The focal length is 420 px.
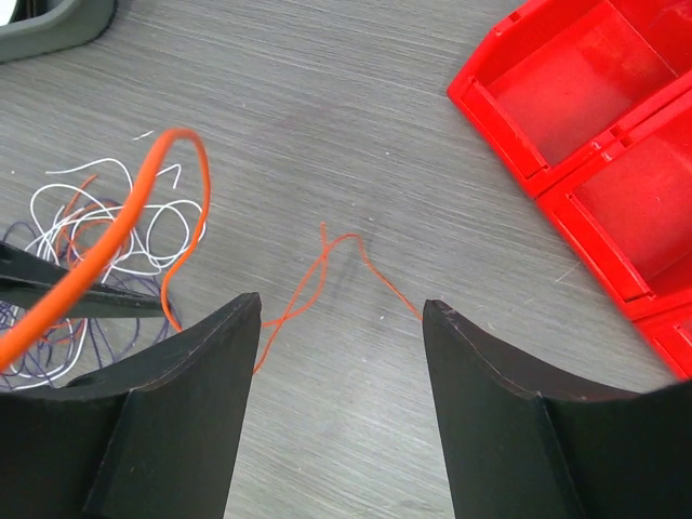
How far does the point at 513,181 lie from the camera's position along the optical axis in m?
0.375

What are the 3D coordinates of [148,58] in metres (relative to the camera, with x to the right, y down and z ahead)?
(-0.211, -0.212, 0.444)

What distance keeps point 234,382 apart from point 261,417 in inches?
11.90

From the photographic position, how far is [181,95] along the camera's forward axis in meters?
0.434

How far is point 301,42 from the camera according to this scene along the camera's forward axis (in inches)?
16.47

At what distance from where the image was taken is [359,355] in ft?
1.259

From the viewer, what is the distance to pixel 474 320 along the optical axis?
37.1 cm

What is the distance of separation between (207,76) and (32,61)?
0.211 m

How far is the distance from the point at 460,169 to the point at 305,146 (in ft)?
0.483

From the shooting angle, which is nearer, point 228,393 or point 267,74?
point 228,393

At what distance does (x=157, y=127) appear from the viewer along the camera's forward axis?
1.429 feet

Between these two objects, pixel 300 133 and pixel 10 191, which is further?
pixel 10 191

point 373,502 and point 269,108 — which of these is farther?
point 269,108

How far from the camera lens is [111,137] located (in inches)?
17.45

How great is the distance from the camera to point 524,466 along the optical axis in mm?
67

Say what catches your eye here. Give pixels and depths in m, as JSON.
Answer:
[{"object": "red bin", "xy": [493, 135], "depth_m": 0.348}]

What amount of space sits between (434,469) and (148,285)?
1.053ft

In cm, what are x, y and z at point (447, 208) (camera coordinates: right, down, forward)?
(9.0, -4.6, 38.2)
